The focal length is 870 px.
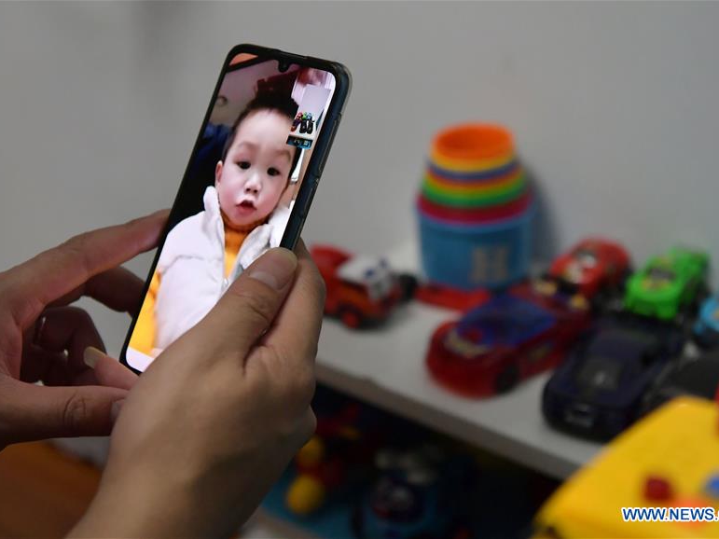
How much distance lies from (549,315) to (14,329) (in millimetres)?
419

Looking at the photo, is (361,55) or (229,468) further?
(361,55)

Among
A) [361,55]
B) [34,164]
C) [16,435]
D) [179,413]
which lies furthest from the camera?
[361,55]

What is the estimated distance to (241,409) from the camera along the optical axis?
13.1 inches

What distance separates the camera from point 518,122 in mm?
755

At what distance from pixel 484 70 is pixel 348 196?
0.51 ft

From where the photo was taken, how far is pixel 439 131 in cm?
78

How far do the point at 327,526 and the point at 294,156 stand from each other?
0.47m

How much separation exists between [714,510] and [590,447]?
0.25m

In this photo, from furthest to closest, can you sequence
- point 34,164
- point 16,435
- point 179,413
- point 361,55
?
1. point 361,55
2. point 34,164
3. point 16,435
4. point 179,413

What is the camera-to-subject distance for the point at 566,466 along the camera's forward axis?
1.93 feet

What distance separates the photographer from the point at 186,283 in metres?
0.41

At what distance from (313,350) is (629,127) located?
429 mm

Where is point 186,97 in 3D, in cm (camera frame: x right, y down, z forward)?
(-10, -10, 50)

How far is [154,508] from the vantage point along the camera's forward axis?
305mm

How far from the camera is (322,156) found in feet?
1.26

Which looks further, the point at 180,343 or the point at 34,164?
the point at 34,164

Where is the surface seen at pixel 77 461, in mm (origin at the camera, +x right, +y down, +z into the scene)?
(-191, 130, 590)

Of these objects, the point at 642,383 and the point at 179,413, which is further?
the point at 642,383

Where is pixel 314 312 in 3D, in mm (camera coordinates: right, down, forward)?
(-19, 19, 377)

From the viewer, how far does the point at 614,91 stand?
690 millimetres

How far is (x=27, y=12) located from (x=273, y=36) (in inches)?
6.3

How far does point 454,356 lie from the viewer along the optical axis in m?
0.66
